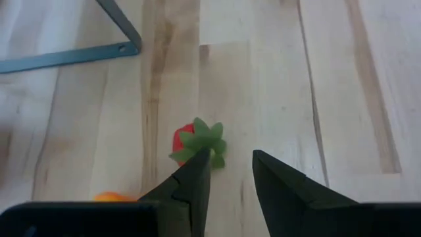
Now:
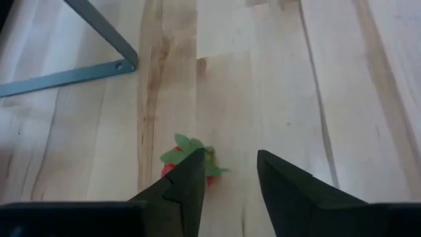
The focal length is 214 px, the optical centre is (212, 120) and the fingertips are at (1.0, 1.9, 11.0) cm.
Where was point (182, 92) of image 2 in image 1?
[185, 76]
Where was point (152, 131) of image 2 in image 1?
[157, 113]
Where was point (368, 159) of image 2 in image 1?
[351, 146]
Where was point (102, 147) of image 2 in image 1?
[107, 127]
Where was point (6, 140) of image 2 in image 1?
[4, 118]
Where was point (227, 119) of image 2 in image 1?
[228, 103]
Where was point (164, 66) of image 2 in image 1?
[167, 51]
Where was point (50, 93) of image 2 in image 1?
[49, 73]
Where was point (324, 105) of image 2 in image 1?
[315, 93]
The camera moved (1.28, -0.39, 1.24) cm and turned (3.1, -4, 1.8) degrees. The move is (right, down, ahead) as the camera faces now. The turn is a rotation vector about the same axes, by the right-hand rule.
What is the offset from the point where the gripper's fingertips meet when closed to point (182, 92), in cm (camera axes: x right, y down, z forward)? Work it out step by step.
Same point in image 1: (185, 76)
Lens distortion: small
Corrected for the turn = (185, 76) rotated by (-3.1, 4, -1.8) degrees = (199, 89)
Shift in x = 199 - 182 = 17 px
Pixels from centre = 199 - 212 = -13 px
Depth = (focal length * move right - pixels from centre * move ahead) / shift = (214 * 1.28 - (-13) * 1.24) / 17 = (273.92 - (-16.12)) / 17 = 290.04 / 17 = 17.1 cm
Right of the camera = (x - centre x) * depth / focal length = (182 - 212) * 17.1 / 214 = -2.4 cm
Down from the camera = (y - centre y) * depth / focal length = (92 - 120) * 17.1 / 214 = -2.2 cm
From the fingertips = (right, down, depth) - fingertips = (-2.4, -2.2, 17.1) - (1.0, 1.9, 11.0) = (-3.4, -4.1, 6.1) cm
Would closing now pinch that exact spot? no
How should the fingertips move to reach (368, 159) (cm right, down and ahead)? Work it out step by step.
Same point in image 1: (351, 146)
Lens distortion: small
Corrected for the turn = (351, 146) rotated by (-3.1, 4, -1.8) degrees = (376, 155)
Shift in x = 376 - 368 = 8 px, too small to triangulate
Depth by eye ≈ 12.1 cm
Right of the camera = (x - centre x) * depth / focal length = (368 - 212) * 12.1 / 214 = 8.8 cm
Down from the camera = (y - centre y) * depth / focal length = (159 - 120) * 12.1 / 214 = 2.2 cm
From the fingertips = (right, down, depth) - fingertips = (8.8, 2.2, 12.1) - (1.0, 1.9, 11.0) = (7.8, 0.3, 1.1) cm
Would closing now pinch that exact spot? no
